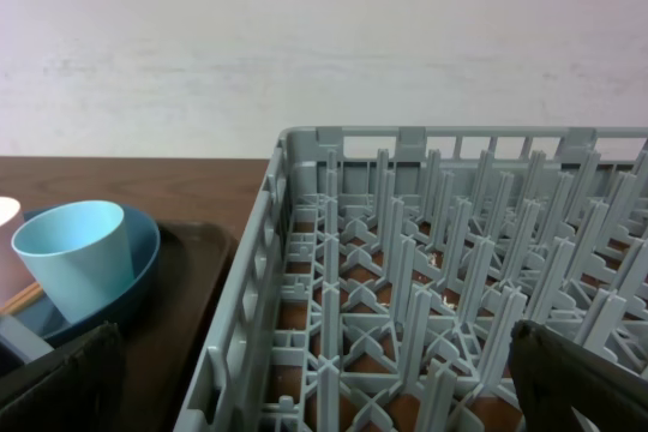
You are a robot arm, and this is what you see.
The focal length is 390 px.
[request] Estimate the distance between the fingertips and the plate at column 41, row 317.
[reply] about 0.326 m
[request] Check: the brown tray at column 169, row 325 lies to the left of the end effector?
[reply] yes
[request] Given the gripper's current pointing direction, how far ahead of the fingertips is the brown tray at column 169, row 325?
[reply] about 0.186 m
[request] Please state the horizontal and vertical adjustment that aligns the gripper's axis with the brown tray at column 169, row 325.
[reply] left: 0.118 m, down: 0.150 m
